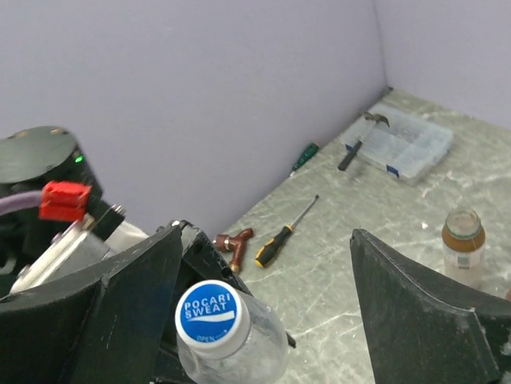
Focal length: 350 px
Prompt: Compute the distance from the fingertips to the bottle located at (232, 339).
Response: approx. 1.8 inches

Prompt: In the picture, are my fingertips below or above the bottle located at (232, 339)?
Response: above

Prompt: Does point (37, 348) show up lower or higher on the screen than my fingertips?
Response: lower

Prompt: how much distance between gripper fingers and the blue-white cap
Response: approx. 1.6 inches

